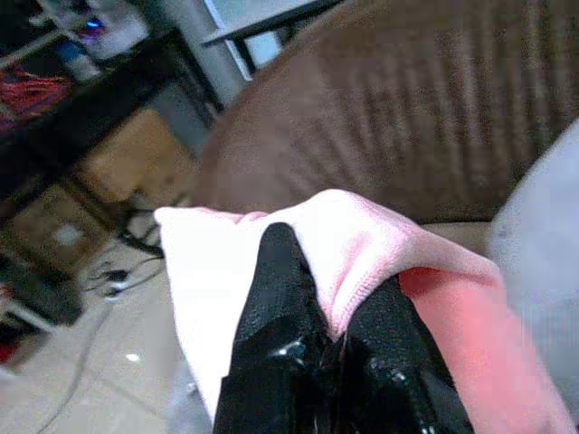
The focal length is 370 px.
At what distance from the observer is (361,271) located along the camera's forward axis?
6.8 centimetres

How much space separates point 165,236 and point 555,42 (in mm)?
493

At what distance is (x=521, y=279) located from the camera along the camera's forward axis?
0.37 metres

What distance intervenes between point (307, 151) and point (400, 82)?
170 mm

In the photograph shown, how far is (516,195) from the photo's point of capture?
0.42m

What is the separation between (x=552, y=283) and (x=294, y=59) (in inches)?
18.30

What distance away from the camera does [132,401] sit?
1.11m

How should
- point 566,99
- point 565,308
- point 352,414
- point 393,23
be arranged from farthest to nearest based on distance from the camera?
point 393,23, point 566,99, point 565,308, point 352,414

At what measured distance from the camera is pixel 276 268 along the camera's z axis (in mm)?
71

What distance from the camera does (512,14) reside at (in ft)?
1.47

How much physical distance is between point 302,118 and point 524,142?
0.31 metres

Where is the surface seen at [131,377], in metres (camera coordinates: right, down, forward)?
(-0.513, 0.538, 1.185)

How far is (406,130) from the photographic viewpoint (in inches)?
21.56

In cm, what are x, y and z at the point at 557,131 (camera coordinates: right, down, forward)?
(33.5, -10.1, 45.2)

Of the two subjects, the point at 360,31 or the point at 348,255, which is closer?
the point at 348,255

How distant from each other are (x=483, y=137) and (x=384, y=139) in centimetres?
13.6

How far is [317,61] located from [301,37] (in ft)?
0.23

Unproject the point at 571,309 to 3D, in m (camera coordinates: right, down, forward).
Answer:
(0.247, 0.085, 0.317)

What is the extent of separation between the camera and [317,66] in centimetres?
56.9

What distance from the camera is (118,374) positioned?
1217 millimetres

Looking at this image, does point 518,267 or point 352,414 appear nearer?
point 352,414

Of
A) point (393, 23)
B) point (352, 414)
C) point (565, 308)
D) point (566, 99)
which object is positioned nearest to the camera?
point (352, 414)

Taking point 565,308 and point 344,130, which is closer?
point 565,308
